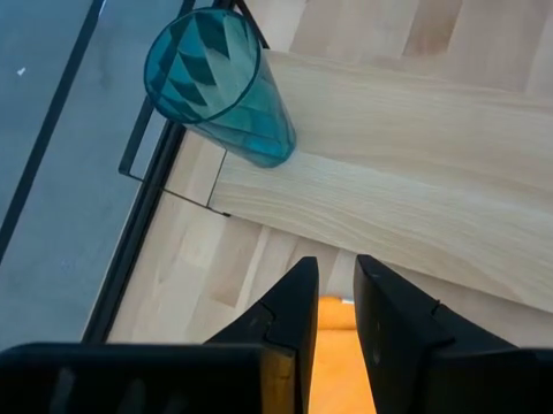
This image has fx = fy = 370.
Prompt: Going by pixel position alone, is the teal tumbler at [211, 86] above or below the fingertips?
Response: above

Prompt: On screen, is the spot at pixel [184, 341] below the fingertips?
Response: yep

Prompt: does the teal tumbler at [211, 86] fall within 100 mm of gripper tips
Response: nope

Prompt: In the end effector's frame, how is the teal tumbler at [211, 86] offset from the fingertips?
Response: 90 mm left, then 47 mm up, then 241 mm forward

